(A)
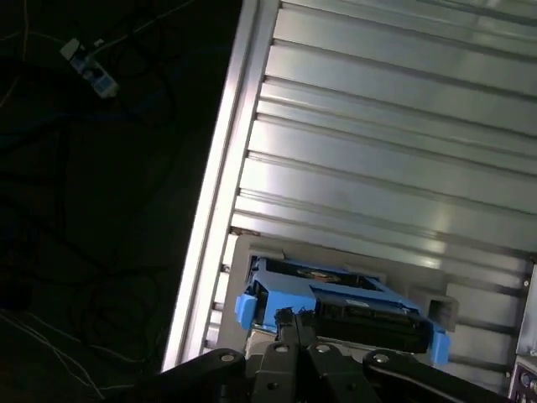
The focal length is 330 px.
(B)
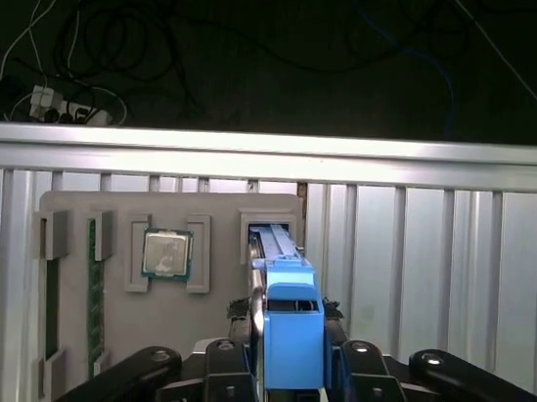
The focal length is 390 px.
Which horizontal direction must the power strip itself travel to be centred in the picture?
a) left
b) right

b

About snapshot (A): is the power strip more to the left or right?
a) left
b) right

a

